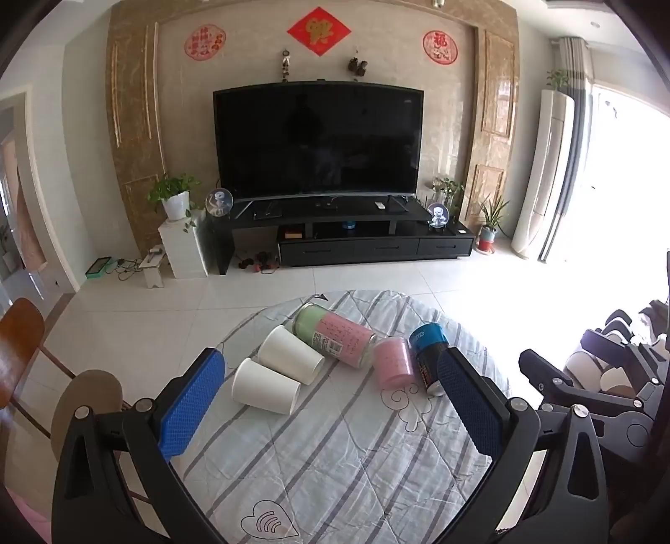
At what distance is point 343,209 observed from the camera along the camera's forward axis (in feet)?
5.787

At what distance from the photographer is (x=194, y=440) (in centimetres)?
28.6

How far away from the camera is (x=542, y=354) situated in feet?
3.798

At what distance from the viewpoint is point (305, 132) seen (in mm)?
1511

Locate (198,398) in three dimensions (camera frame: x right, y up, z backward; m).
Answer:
(-0.051, -0.048, -0.083)

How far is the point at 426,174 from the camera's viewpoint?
1.927m

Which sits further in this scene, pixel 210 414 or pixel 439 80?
pixel 439 80

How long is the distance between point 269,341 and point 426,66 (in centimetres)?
213.1

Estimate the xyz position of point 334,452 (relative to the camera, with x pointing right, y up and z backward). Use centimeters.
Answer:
(0.7, -24.3, -29.4)

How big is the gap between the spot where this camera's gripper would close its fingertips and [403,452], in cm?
28.6

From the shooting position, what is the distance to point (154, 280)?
1.649m

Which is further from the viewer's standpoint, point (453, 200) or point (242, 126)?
point (453, 200)

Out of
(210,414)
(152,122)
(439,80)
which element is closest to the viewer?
(210,414)

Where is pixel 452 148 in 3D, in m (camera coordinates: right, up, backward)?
(1.035, 1.066, -1.799)

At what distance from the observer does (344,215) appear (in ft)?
5.547

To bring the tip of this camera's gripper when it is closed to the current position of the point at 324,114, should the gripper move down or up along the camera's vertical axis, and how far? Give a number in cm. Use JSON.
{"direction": "up", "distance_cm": 108.4}

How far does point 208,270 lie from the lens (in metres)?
1.832

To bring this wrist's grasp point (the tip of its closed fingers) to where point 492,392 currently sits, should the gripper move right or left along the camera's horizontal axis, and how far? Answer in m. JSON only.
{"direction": "right", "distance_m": 0.059}

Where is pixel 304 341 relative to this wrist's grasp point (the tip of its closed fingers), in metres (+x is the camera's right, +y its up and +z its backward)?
(-0.042, -0.079, -0.306)

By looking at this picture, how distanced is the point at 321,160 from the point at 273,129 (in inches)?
15.50

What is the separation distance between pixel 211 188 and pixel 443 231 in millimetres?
1865

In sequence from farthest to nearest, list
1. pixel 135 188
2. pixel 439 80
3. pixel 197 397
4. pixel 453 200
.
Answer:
pixel 453 200 > pixel 135 188 > pixel 439 80 > pixel 197 397

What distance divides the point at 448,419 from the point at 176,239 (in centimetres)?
182.7

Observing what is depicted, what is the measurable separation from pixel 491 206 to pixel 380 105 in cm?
143.7

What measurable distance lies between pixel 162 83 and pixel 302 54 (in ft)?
3.466

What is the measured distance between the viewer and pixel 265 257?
1949mm

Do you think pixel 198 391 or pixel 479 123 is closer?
pixel 198 391
